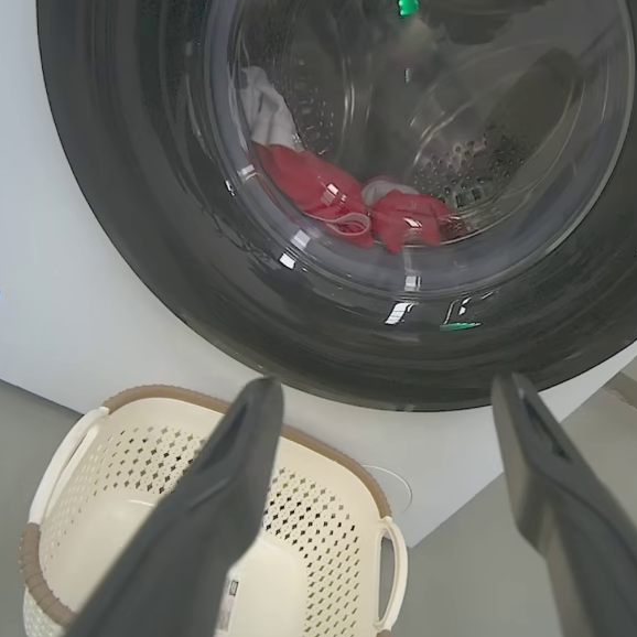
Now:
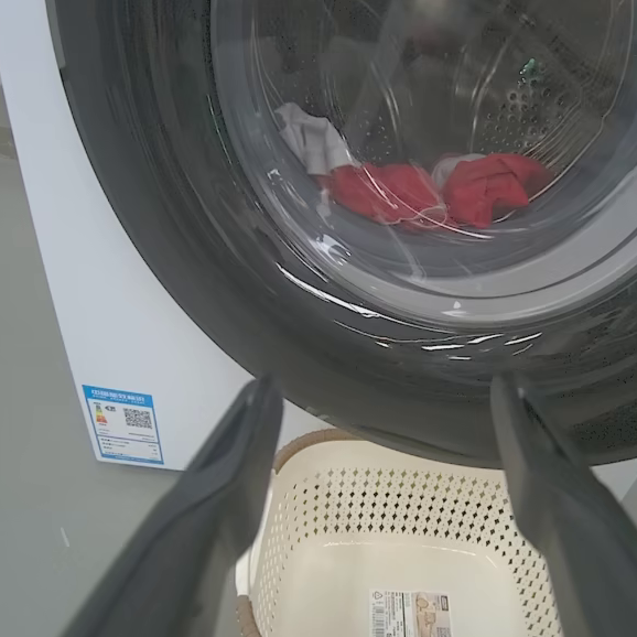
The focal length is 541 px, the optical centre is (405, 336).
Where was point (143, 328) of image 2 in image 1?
[21, 221]
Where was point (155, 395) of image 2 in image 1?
[4, 292]
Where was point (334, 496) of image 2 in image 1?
[159, 454]
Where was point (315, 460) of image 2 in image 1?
[155, 413]
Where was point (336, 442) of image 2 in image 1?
[182, 402]
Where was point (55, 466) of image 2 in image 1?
out of view
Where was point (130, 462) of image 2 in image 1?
out of view
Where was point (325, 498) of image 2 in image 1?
[149, 454]
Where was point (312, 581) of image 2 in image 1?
[106, 532]
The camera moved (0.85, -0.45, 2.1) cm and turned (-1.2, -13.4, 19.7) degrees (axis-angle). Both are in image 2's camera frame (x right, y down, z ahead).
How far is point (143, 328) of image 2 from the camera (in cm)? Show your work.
Same point in image 1: (21, 221)
Lens distortion: too large to triangulate
Estimated depth ≈ 46.2 cm
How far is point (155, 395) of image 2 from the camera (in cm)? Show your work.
Same point in image 1: (4, 292)
Lens distortion: too large to triangulate
Estimated depth ≈ 50.9 cm
